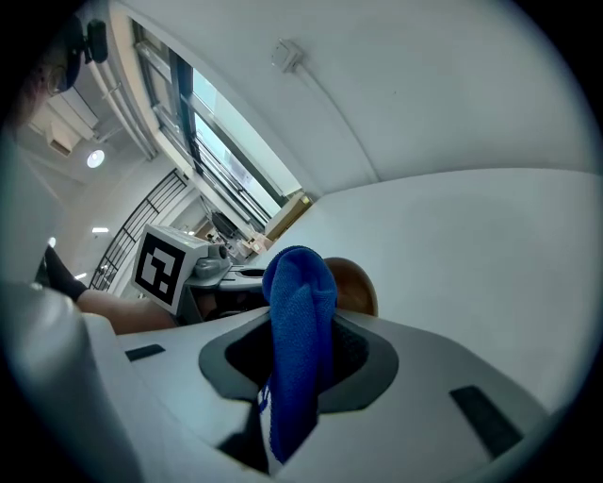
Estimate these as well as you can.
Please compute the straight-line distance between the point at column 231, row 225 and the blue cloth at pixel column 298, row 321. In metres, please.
3.96 m
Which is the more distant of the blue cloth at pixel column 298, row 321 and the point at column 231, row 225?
The point at column 231, row 225
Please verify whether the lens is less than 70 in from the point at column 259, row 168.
Yes
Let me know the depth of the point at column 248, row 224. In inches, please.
144 in
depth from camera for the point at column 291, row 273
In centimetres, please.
9 cm
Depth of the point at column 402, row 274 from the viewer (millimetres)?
189 mm
